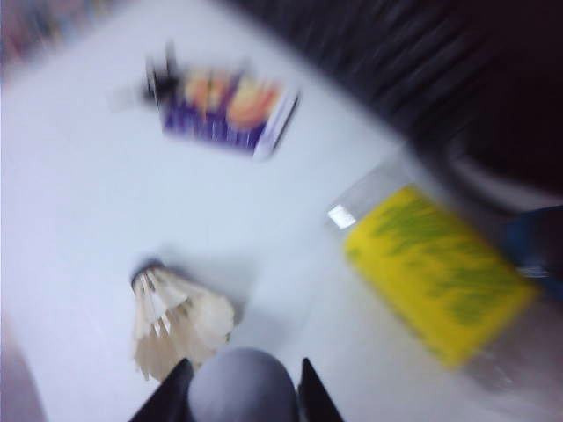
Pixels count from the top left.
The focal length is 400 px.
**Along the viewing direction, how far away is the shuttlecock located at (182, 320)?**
Estimated at 0.26 m.

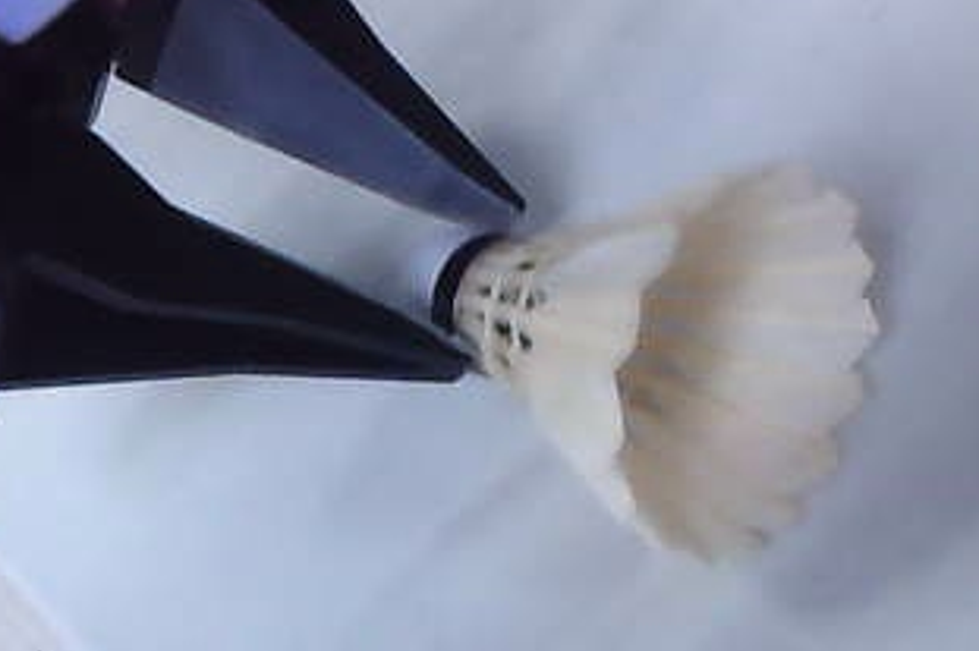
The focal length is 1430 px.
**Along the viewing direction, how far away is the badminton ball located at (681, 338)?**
Estimated at 0.24 m.

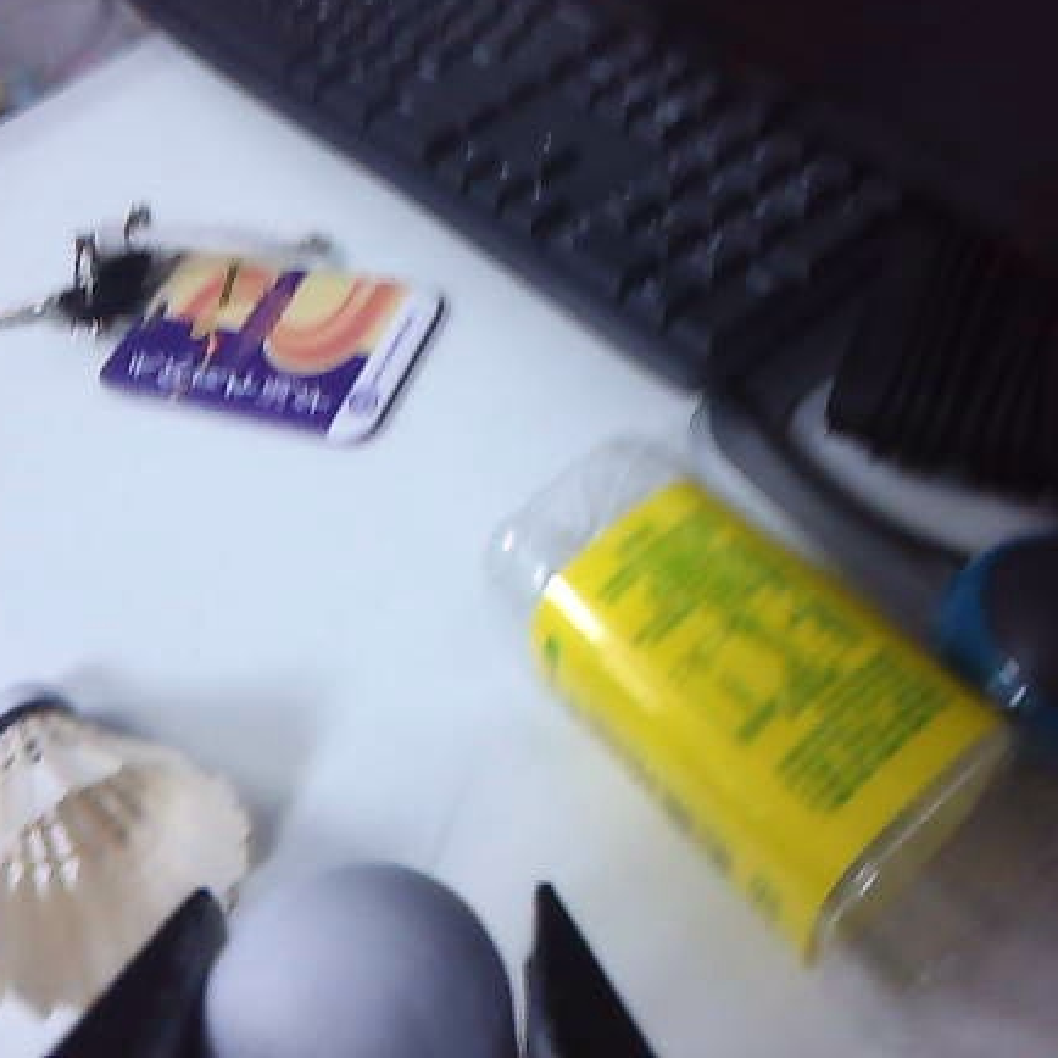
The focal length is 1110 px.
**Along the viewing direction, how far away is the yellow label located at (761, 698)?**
Estimated at 0.21 m.

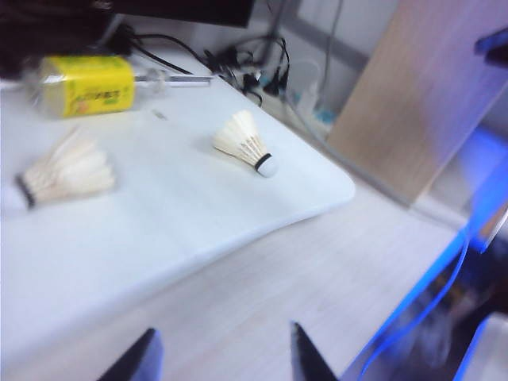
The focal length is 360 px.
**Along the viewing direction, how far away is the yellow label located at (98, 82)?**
Estimated at 0.41 m.

